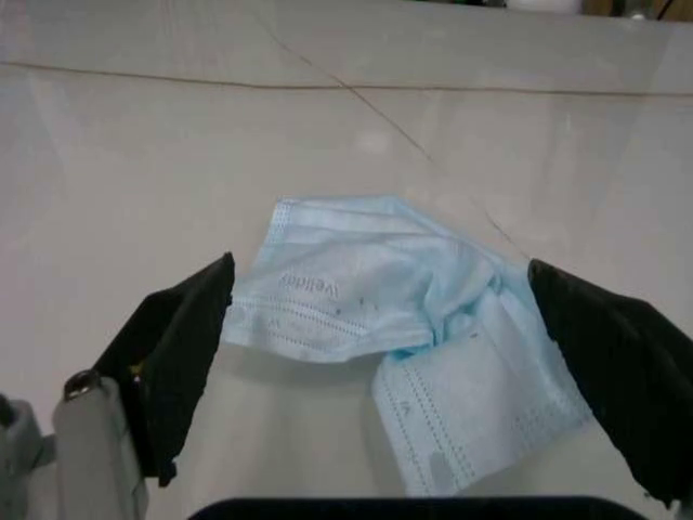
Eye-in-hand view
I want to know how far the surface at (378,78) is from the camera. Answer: 35.5 centimeters
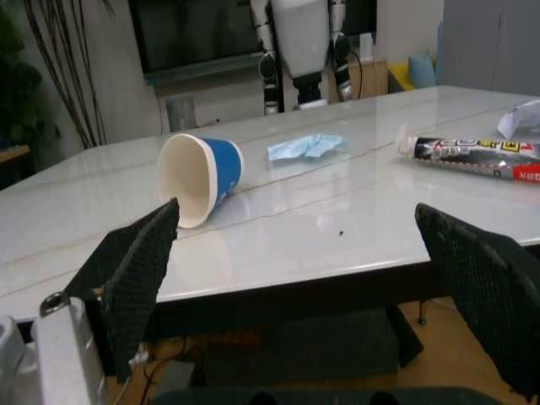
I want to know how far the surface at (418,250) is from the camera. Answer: 25.4 centimeters
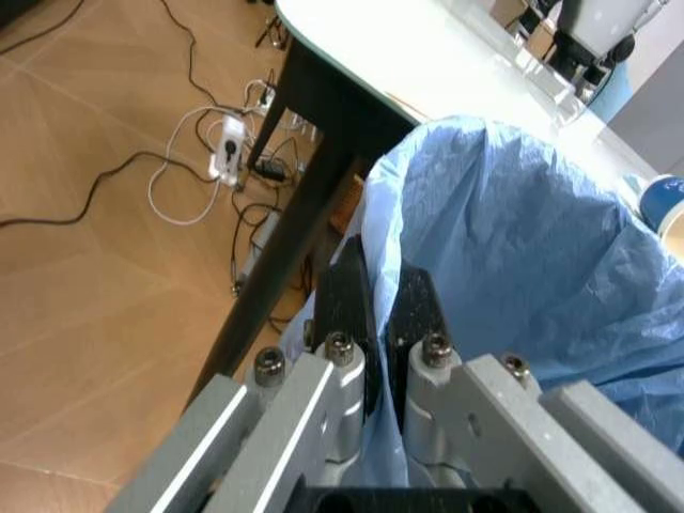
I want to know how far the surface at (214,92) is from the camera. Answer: 140.3 centimeters
